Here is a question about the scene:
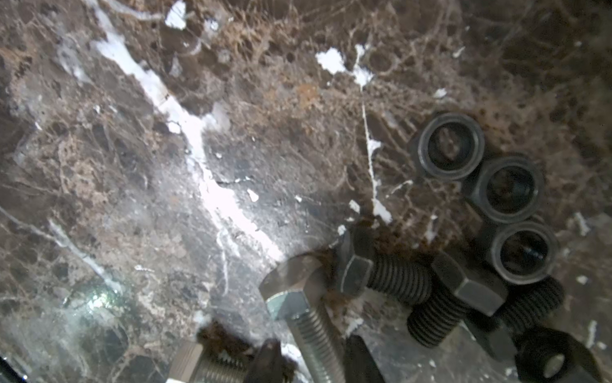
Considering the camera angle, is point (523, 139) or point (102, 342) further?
point (102, 342)

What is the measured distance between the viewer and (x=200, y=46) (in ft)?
0.360

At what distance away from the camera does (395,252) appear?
107 millimetres

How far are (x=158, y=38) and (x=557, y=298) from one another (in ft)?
0.565

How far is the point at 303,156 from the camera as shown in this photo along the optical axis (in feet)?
0.356

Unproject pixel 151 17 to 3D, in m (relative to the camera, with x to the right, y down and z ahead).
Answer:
(-0.061, -0.065, 0.111)

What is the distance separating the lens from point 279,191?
0.112m

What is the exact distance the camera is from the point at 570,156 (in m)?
0.093

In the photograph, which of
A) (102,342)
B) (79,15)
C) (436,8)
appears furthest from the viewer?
(102,342)

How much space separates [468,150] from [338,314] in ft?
0.253

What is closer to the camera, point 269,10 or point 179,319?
point 269,10

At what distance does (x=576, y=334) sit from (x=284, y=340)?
0.115 meters

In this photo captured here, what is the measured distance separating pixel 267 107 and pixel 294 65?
0.059ft

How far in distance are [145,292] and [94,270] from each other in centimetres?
2.7

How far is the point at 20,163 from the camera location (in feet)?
0.430

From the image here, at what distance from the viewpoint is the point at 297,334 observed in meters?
0.103

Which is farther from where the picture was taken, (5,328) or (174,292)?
(5,328)

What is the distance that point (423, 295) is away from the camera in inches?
3.70

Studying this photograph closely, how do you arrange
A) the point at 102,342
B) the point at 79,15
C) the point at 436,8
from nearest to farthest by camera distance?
the point at 436,8 → the point at 79,15 → the point at 102,342

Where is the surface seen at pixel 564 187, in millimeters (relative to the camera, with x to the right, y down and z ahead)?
(92, -1, 94)

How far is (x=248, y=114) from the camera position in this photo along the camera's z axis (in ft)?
0.361

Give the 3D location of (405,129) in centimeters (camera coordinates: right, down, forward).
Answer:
(3.7, -2.1, 10.1)

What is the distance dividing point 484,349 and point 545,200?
0.182 feet
